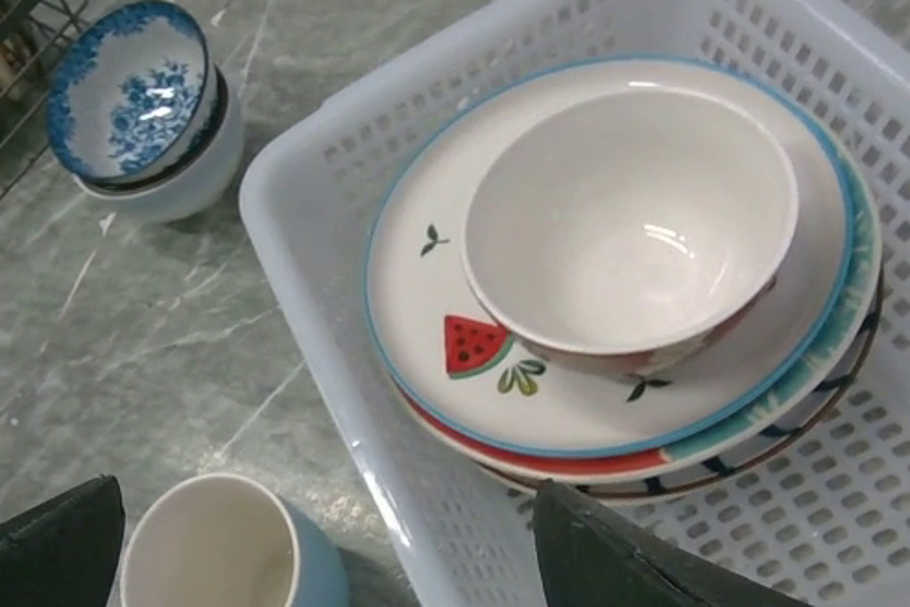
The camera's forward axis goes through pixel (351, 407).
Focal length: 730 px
Input: Where is the mug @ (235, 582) located with respect to the camera? Answer as x, y, z in centimetres, with axes x forward, y left, z up.
Output: 37.3, 5.9, -9.0
